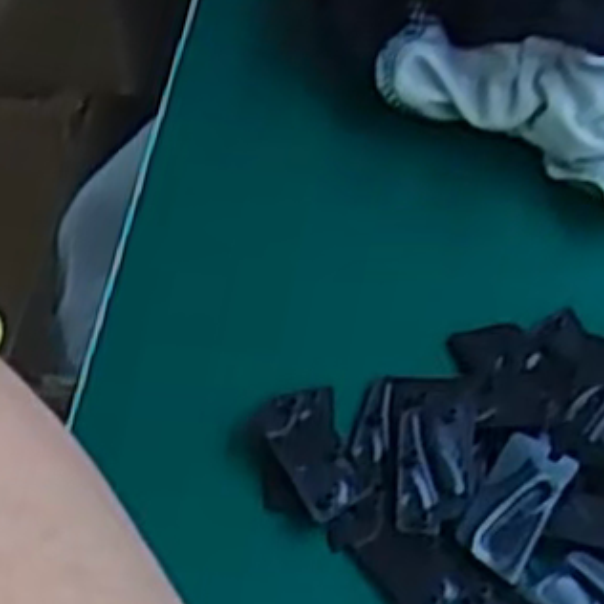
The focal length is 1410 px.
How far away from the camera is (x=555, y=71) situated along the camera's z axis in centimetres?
37.4

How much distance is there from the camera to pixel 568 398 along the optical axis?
0.32 metres

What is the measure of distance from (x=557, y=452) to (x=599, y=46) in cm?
11.2

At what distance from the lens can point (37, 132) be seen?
3.321ft

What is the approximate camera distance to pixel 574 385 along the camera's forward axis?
0.33m

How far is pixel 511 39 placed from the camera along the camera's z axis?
375 mm

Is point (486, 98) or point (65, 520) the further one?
point (486, 98)

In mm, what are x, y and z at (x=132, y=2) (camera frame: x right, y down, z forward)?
(-110, -194, 927)

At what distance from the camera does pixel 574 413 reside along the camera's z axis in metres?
0.32

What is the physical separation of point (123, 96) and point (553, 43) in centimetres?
61.8

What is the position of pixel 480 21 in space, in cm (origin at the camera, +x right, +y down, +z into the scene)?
(4.8, -7.6, 38.8)

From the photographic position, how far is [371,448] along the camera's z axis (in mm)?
328

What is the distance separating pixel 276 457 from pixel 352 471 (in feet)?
0.06

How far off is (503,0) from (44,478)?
20.2 cm

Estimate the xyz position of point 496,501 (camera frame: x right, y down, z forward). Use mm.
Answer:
(42, 43, 305)

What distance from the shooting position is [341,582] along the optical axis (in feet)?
0.99

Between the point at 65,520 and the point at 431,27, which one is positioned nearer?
the point at 65,520

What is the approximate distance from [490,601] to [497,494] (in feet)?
0.08

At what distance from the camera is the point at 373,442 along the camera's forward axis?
0.33 m
